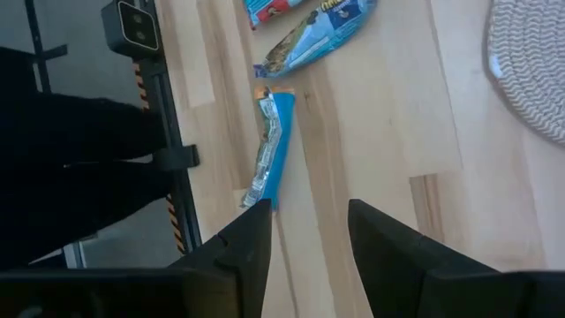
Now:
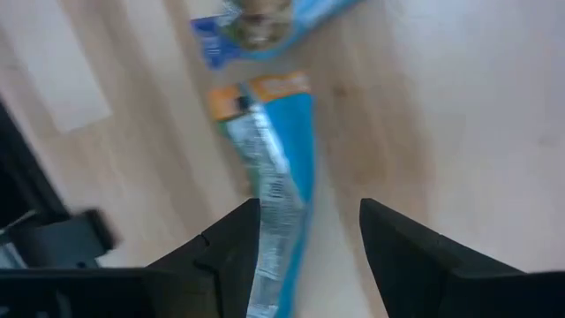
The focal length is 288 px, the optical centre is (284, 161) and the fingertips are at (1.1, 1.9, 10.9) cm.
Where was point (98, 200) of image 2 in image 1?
[197, 141]
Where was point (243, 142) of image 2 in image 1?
[264, 108]
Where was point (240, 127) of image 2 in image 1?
[263, 99]
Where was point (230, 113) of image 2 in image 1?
[261, 97]
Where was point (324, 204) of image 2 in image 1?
[295, 141]
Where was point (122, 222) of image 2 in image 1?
[205, 152]
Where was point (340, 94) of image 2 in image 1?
[307, 96]
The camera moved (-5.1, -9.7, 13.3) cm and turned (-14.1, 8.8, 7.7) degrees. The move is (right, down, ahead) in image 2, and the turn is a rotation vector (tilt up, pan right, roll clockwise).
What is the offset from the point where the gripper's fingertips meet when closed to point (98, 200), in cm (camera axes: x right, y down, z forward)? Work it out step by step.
In image 1: (197, 141)
Lens distortion: small
Corrected for the turn = (197, 141) rotated by (14.1, -8.8, -7.7) degrees = (133, 80)
Disparity in y = 80 - 200 = -120 px
Pixels from centre = 80 - 161 = -81 px
Depth = (focal length · move down - pixels from centre · move ahead) / disparity = (288 · (-9.7) - (-81) · 13.3) / (-120) = (-2793.6 - (-1077.3)) / (-120) = -1716.3 / (-120) = 14.3 cm
Right of the camera ≈ -9.4 cm
Down from the camera ≈ 2.0 cm
From the fingertips = (right, down, depth) - fingertips = (-9.4, 2.0, 14.3) - (1.1, 1.9, 10.9) = (-10.5, 0.1, 3.4) cm
Between the fingers? no
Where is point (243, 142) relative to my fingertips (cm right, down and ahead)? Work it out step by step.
In image 1: (264, 108)
Lens distortion: small
Corrected for the turn = (264, 108) rotated by (14.1, -8.8, -7.7) degrees = (202, 34)
Disparity in y = 34 - 142 = -108 px
Pixels from centre = 34 - 161 = -127 px
Depth = (focal length · move down - pixels from centre · move ahead) / disparity = (288 · (-9.7) - (-127) · 13.3) / (-108) = (-2793.6 - (-1689.1)) / (-108) = -1104.5 / (-108) = 10.2 cm
Right of the camera = (x - centre x) · depth / focal length = (243 - 284) · 10.2 / 288 = -1.5 cm
Down from the camera = (y - centre y) · depth / focal length = (142 - 161) · 10.2 / 288 = -0.7 cm
From the fingertips = (right, down, depth) - fingertips = (-1.5, -0.7, 10.2) - (1.1, 1.9, 10.9) = (-2.6, -2.6, -0.7) cm
Between the fingers? no
